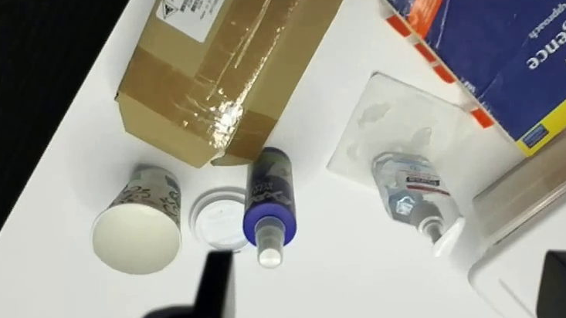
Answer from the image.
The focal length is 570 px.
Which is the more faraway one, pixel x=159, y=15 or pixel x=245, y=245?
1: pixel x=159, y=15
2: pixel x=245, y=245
2
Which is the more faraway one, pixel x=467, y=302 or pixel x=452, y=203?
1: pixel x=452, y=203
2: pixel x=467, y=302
2
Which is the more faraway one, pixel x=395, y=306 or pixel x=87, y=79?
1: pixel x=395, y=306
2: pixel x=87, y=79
1
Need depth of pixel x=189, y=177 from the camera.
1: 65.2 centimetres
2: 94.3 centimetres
1
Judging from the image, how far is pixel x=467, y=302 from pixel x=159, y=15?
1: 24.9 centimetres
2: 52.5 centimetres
2
